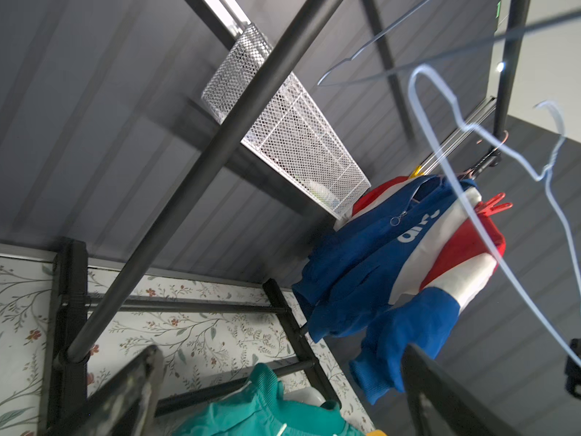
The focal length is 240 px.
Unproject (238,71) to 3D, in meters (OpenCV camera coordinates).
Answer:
(-0.075, -0.198, 0.348)

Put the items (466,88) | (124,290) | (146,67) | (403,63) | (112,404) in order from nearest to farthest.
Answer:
1. (112,404)
2. (124,290)
3. (146,67)
4. (403,63)
5. (466,88)

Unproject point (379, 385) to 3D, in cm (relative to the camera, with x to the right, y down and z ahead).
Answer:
(13.4, 23.8, 37.8)

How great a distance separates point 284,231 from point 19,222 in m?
0.562

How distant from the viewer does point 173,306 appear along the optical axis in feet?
1.499

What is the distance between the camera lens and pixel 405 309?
40.6cm

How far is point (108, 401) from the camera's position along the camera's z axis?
65 millimetres

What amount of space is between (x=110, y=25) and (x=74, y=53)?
2.11 inches

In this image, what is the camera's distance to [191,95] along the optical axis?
1.247 ft

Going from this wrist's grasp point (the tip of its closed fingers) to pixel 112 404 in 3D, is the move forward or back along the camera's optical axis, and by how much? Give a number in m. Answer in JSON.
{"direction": "back", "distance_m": 0.029}

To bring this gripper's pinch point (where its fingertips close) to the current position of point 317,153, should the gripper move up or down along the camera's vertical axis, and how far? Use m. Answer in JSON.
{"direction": "up", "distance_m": 0.154}

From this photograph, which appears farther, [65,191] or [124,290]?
[65,191]

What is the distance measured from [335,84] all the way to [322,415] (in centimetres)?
53.3

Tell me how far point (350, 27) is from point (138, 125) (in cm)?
39.4

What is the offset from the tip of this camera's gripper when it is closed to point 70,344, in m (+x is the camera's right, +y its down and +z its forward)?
(-0.257, 0.090, 0.183)

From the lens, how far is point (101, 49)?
294 mm

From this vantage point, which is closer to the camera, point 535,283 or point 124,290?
point 124,290

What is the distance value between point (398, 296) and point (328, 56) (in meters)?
0.451

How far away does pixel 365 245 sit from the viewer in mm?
590

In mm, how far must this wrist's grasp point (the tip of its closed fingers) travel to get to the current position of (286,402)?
282

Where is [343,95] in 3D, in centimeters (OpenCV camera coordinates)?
(11.2, -24.6, 53.0)

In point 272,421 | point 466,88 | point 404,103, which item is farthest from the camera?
point 466,88

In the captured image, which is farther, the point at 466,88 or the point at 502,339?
the point at 466,88

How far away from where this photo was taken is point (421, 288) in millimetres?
465

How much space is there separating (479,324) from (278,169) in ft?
2.441

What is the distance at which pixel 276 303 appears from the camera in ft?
2.562

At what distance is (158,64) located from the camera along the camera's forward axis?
0.334 meters
